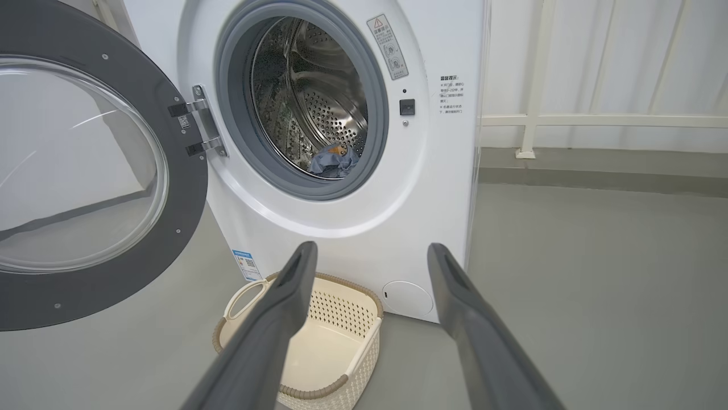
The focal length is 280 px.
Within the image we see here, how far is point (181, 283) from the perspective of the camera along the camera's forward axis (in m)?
0.81

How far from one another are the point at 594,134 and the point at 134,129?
1423 millimetres

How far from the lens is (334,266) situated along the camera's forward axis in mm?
593

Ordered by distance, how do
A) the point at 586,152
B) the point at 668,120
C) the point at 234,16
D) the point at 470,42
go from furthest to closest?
the point at 586,152 → the point at 668,120 → the point at 234,16 → the point at 470,42

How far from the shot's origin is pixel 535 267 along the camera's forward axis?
69.6 cm

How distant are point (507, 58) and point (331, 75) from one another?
2.208ft

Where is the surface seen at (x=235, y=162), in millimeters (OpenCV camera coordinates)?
(-263, -87, 570)

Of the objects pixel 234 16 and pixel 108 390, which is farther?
pixel 108 390

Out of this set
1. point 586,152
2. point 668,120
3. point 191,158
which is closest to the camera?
point 191,158

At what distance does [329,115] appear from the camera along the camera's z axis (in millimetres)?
780

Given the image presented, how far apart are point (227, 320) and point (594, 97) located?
4.260 feet

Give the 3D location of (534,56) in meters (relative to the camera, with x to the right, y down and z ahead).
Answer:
(0.595, -0.514, 0.941)

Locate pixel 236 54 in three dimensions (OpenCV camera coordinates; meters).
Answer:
(-0.211, -0.248, 0.454)

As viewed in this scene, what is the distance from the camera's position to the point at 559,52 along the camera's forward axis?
3.053 feet

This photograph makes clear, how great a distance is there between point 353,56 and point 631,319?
719 mm

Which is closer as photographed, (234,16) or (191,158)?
(234,16)

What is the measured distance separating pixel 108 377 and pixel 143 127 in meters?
0.54

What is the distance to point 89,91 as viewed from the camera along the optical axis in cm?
36.2

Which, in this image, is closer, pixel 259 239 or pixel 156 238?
pixel 156 238

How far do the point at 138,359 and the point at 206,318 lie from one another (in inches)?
6.01

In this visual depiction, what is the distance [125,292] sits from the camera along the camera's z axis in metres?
0.45

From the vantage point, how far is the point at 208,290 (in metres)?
0.77

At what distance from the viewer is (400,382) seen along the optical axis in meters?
0.49
